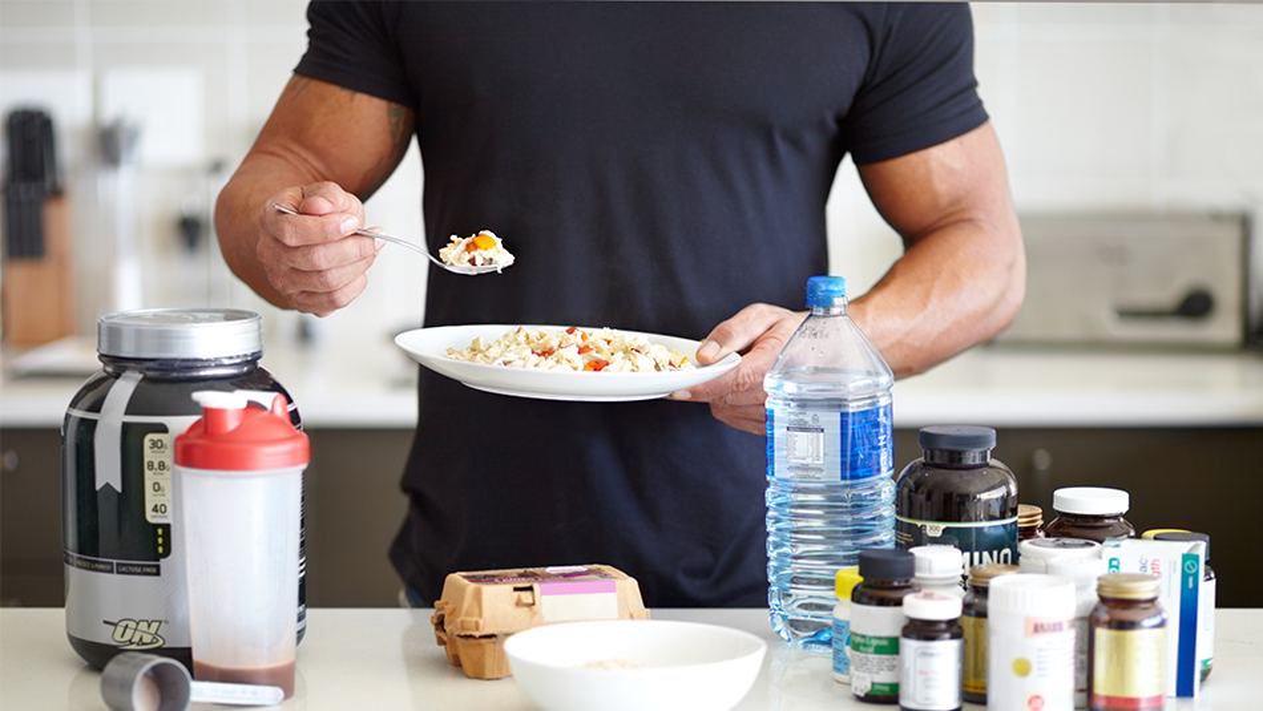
The camera is separated from the protein powder tub @ <141, 473> by 1.36 meters.
Measured point to point, the plastic water bottle @ <824, 463> and the point at <875, 487> are 0.04 meters apart.
The protein powder tub @ <141, 473> lies at a distance from the white ceramic plate @ <555, 380> of about 0.32 meters.
Relative to the camera, the white ceramic plate @ <555, 380> sits at a depth of 1.45 meters.
